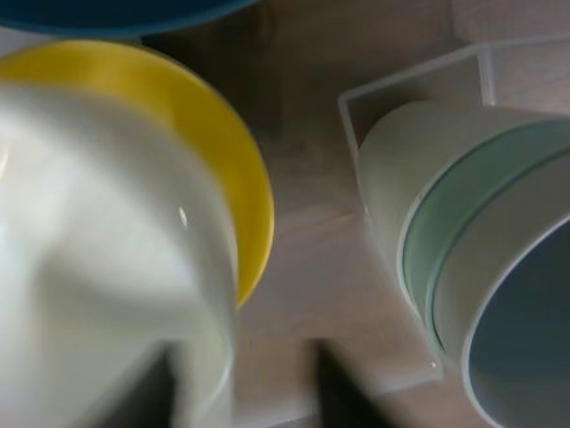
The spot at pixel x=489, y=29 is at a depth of 19.8 centimetres.
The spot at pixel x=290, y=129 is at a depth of 20.5 centimetres.
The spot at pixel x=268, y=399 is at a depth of 27.7 centimetres.
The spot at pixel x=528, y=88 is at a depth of 21.2 centimetres.
